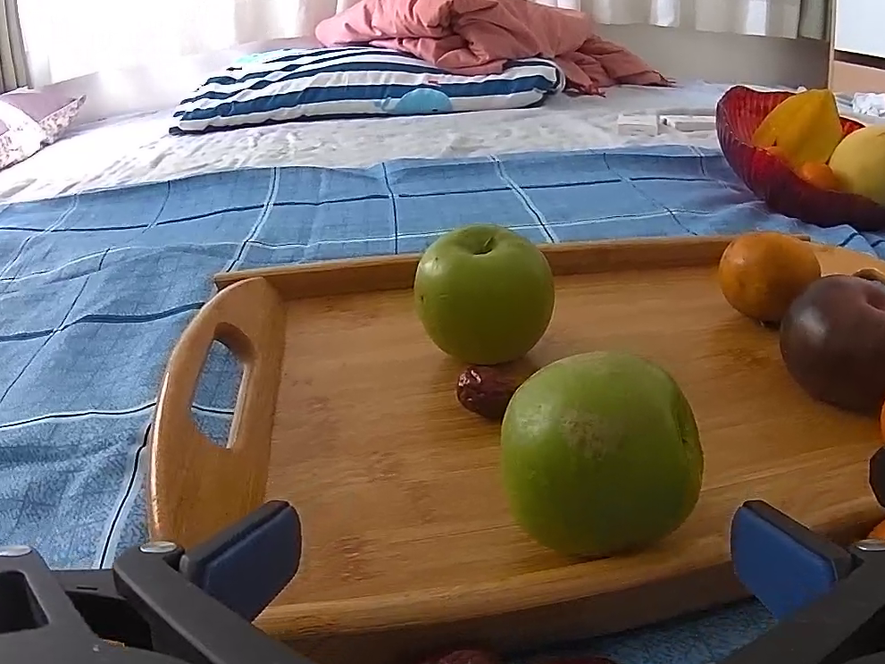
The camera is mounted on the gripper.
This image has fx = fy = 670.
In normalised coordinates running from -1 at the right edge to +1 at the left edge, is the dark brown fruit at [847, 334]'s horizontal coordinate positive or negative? Negative
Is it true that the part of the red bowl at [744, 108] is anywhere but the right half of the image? No
